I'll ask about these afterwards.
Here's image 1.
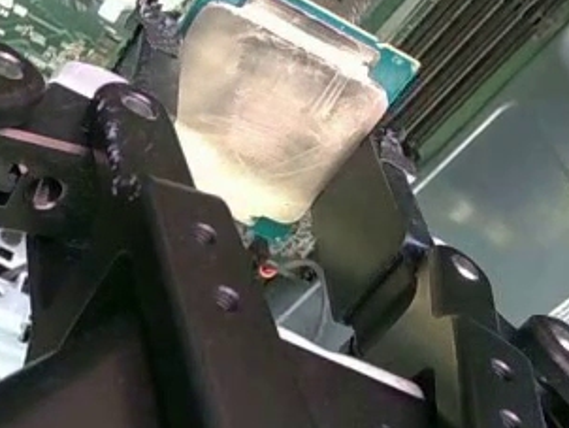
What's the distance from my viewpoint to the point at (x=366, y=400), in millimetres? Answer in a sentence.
The point at (x=366, y=400) lies at roughly 89 mm from the camera.

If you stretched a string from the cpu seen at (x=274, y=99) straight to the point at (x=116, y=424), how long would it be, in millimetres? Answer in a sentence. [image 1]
The distance from the cpu seen at (x=274, y=99) to the point at (x=116, y=424) is 86 mm.

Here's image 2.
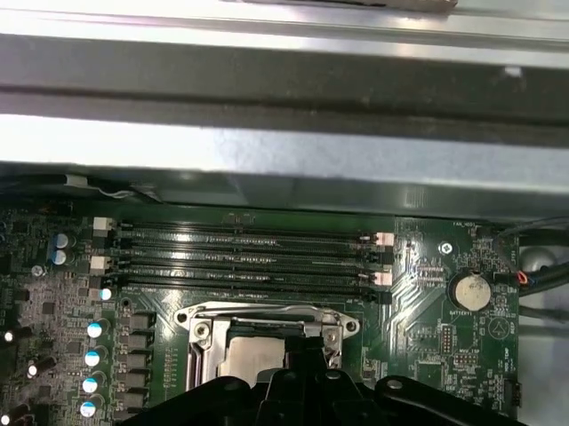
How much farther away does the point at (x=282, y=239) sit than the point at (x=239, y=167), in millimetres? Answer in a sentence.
Relative to the point at (x=239, y=167), the point at (x=282, y=239) is further back by 146 mm.

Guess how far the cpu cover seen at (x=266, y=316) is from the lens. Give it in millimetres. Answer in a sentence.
From where the picture was taken, the cpu cover seen at (x=266, y=316) is about 193 mm away.

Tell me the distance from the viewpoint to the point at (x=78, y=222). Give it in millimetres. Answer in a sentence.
The distance from the camera to the point at (x=78, y=222) is 198 mm.

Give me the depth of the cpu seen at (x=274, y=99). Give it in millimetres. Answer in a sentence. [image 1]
The distance from the camera to the cpu seen at (x=274, y=99) is 143 mm.

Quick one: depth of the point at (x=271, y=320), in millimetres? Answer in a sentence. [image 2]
From where the picture was taken, the point at (x=271, y=320) is about 193 mm away.

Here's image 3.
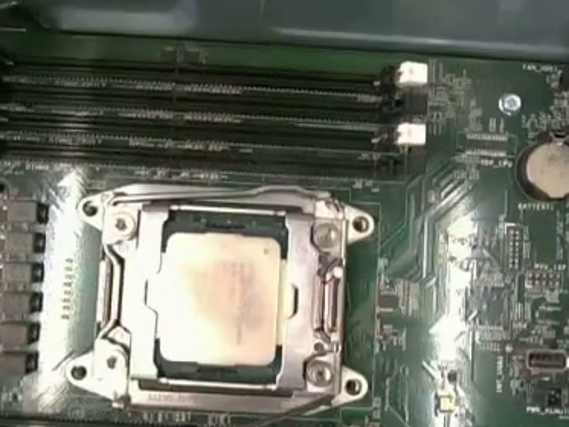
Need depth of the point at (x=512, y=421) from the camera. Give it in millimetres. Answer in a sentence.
The depth of the point at (x=512, y=421) is 212 mm.

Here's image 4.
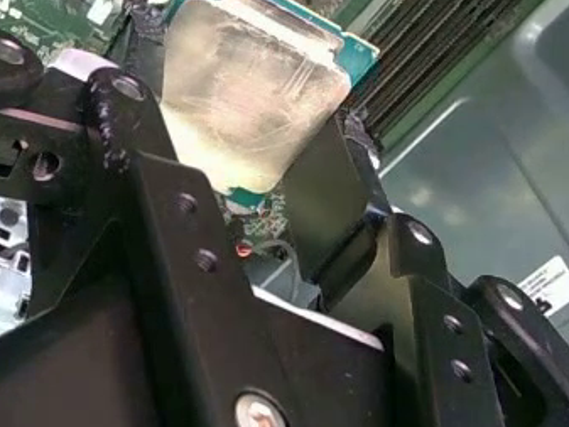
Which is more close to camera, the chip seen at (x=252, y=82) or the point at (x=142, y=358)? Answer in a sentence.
Of the point at (x=142, y=358) and the chip seen at (x=252, y=82), the one nearer the lens is the point at (x=142, y=358).

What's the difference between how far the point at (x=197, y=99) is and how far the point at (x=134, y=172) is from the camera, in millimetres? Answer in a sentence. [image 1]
Measured from the camera, the point at (x=197, y=99) sits behind the point at (x=134, y=172) by 46 mm.

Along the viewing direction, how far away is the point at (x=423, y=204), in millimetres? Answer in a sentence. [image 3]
The distance from the camera to the point at (x=423, y=204) is 216 mm.

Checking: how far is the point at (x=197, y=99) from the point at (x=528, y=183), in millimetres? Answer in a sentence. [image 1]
Measured point to point, the point at (x=197, y=99) and the point at (x=528, y=183) are 167 mm apart.

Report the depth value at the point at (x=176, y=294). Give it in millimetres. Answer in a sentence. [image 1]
Looking through the camera, the point at (x=176, y=294) is about 75 mm away.

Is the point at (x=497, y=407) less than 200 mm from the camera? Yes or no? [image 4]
yes

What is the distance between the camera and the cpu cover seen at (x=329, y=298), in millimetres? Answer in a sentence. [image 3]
The depth of the cpu cover seen at (x=329, y=298) is 204 mm.

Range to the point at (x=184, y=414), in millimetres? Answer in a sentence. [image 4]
In camera coordinates, the point at (x=184, y=414) has a depth of 63 mm.

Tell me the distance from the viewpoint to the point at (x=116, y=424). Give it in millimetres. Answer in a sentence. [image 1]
In camera coordinates, the point at (x=116, y=424) has a depth of 68 mm.

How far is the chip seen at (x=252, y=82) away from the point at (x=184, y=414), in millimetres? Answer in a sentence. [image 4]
As the crow flies, the chip seen at (x=252, y=82) to the point at (x=184, y=414) is 91 mm.

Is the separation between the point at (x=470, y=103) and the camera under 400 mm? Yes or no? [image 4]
yes

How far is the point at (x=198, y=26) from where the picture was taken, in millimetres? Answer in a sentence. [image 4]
From the lens, the point at (x=198, y=26) is about 132 mm away.

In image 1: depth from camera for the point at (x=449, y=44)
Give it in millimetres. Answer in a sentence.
The scene depth at the point at (x=449, y=44) is 286 mm.

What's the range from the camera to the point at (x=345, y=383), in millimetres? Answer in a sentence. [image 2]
Along the camera's viewing axis, the point at (x=345, y=383) is 110 mm out.

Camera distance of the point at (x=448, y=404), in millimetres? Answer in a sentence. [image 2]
The image puts the point at (x=448, y=404) at a depth of 97 mm.

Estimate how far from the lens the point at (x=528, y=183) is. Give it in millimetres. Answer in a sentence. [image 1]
Relative to the camera, the point at (x=528, y=183) sits at a depth of 272 mm.

